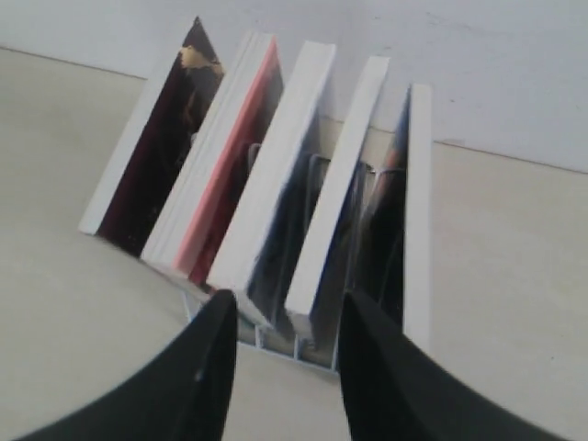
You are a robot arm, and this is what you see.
the book at <143, 165> distance from fingertips = 0.161 metres.
